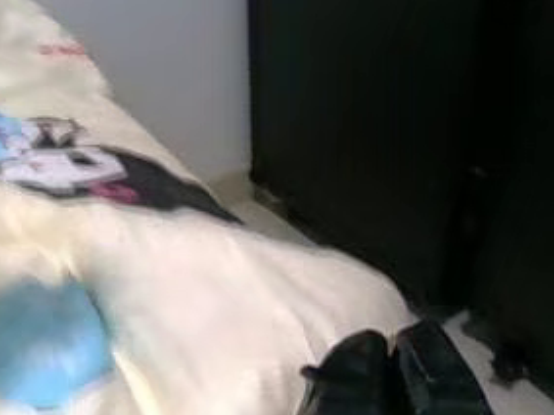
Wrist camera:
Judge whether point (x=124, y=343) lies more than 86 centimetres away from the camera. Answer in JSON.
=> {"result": false}
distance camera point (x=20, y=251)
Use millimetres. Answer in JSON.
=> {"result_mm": 414}
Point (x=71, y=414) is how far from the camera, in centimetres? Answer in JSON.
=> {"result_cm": 32.9}
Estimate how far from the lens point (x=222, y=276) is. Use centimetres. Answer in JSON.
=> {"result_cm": 40.7}
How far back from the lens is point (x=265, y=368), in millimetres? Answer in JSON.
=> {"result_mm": 363}
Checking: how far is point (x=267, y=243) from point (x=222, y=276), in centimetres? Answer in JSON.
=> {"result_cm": 4.4}
